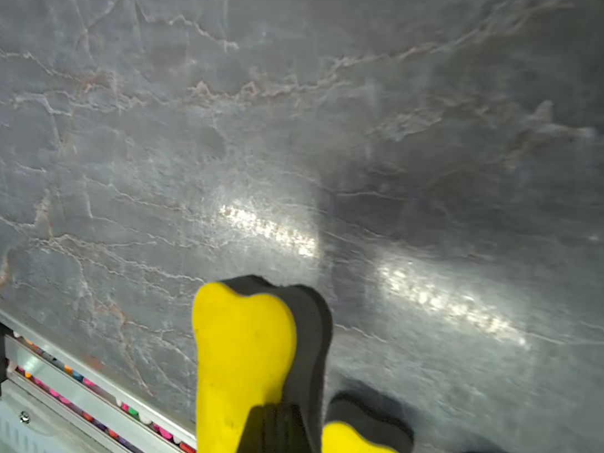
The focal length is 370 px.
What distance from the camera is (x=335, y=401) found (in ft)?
0.56

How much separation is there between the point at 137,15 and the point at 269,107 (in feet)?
0.24

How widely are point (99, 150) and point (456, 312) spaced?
0.18m

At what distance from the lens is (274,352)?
93 millimetres

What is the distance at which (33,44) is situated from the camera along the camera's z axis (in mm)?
181

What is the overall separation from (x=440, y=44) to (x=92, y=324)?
0.759 feet

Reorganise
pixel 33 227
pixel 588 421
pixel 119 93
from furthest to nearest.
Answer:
pixel 33 227 → pixel 119 93 → pixel 588 421

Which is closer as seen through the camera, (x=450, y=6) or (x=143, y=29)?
(x=450, y=6)

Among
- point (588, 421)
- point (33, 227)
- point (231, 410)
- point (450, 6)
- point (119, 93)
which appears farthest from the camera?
point (33, 227)

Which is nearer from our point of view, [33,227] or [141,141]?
[141,141]

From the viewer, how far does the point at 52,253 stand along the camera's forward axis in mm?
219

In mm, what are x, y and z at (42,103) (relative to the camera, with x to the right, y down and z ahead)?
(-142, -62, 190)

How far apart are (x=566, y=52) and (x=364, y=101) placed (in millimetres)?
60

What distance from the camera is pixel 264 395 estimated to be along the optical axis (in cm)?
9.3

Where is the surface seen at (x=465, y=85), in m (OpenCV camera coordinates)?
(0.053, -0.044, 0.129)

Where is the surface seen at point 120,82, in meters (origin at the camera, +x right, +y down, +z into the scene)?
(-0.088, -0.064, 0.170)

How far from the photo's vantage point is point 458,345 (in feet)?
0.50

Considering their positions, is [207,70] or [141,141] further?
[141,141]

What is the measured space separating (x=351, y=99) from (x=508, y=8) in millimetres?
53

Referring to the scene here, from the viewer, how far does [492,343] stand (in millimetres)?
149

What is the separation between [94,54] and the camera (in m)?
0.17

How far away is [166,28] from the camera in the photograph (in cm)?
15.6

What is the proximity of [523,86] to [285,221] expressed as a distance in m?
0.09
